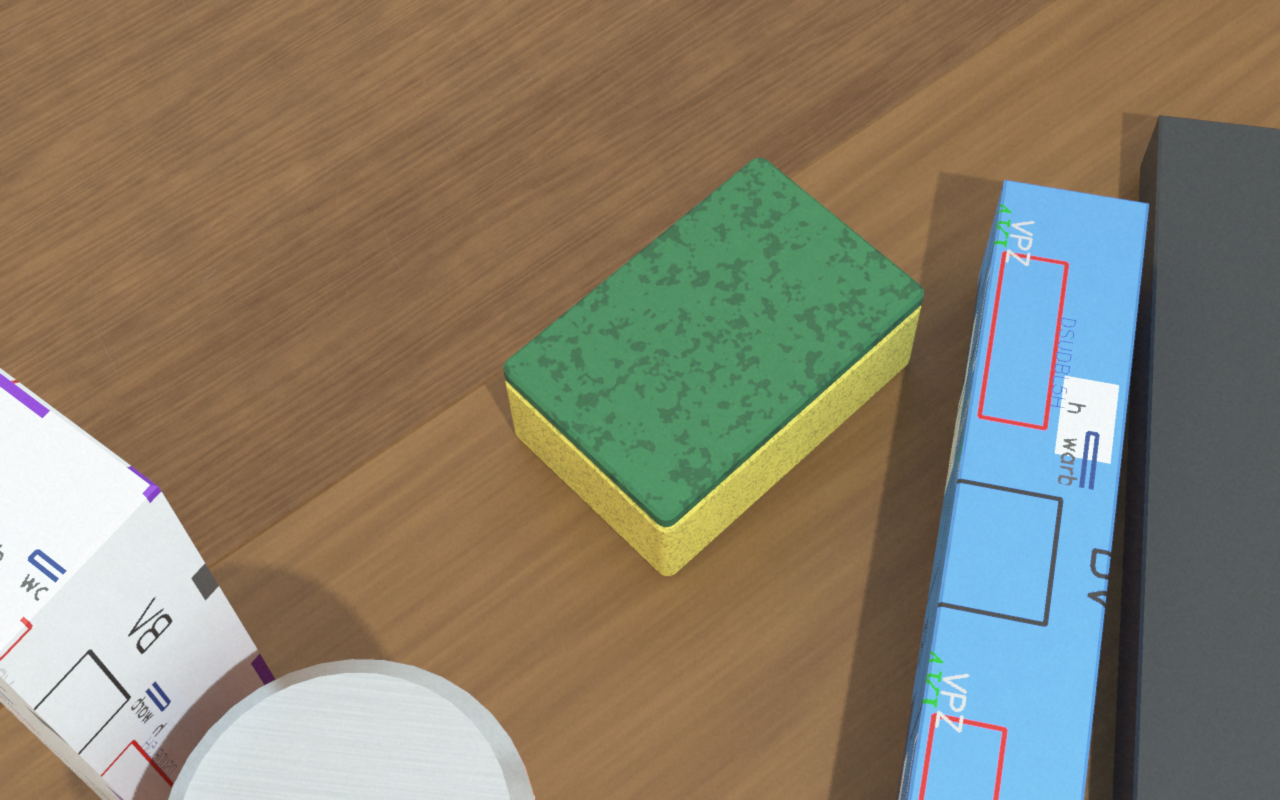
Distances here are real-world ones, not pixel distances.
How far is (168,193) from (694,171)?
1.442ft

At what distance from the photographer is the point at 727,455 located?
0.435 m

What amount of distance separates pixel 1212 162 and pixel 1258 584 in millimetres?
122

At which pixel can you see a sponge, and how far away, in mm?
(712, 362), 447 mm

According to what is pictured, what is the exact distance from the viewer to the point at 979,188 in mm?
515

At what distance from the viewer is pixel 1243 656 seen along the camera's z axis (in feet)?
1.379

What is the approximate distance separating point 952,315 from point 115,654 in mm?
265

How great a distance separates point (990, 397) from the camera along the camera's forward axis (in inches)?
16.92

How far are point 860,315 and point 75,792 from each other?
22.5 centimetres

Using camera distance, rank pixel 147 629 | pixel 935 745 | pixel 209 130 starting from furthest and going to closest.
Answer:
1. pixel 209 130
2. pixel 935 745
3. pixel 147 629

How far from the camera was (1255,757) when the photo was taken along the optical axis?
16.10 inches

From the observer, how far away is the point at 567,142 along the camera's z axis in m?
1.521

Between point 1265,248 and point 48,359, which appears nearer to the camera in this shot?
point 1265,248

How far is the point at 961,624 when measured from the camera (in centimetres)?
40.3

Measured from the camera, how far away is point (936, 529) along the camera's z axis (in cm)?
46.5

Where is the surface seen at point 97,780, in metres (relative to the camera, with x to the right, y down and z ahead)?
(-0.107, 0.075, 0.356)

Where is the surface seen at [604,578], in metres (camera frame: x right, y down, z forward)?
(-0.009, 0.046, 0.461)

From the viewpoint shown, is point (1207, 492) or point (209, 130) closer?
point (1207, 492)
